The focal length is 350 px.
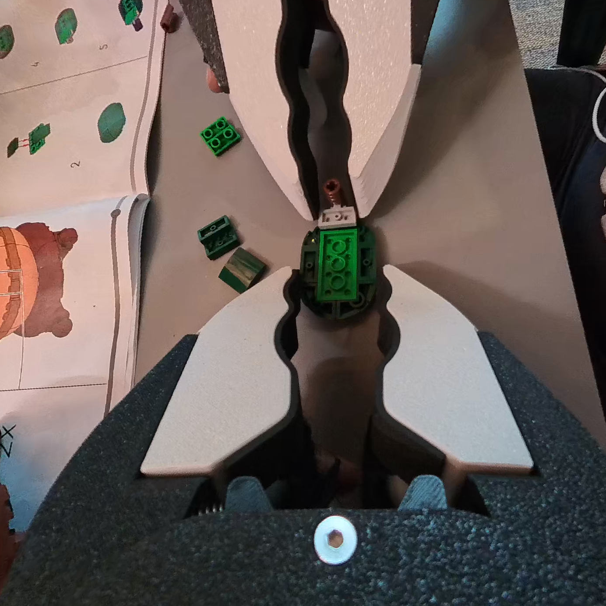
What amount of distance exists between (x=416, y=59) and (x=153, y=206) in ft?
0.458

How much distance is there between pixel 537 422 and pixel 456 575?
3.6 centimetres

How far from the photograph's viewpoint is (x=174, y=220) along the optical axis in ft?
0.596

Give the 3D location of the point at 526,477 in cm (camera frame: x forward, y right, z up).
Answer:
(5.8, 3.9, -3.0)

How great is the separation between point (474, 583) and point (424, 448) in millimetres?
22

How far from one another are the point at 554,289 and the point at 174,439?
136mm

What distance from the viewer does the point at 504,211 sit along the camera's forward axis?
13.8 cm

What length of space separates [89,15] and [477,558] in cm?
34.3

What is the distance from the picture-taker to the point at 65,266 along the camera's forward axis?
0.585ft

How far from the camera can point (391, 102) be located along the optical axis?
116 mm

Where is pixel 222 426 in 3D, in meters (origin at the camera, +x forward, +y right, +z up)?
(0.073, -0.016, -0.024)

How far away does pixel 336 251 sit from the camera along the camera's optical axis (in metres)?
0.145

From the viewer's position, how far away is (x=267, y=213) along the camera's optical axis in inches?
6.63

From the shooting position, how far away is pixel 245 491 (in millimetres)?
61

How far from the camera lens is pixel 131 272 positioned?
0.566ft

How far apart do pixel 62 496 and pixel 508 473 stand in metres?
0.076

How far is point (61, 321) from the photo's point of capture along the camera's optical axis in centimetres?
17.7

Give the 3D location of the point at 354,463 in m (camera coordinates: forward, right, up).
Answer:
(0.130, 0.020, -0.059)
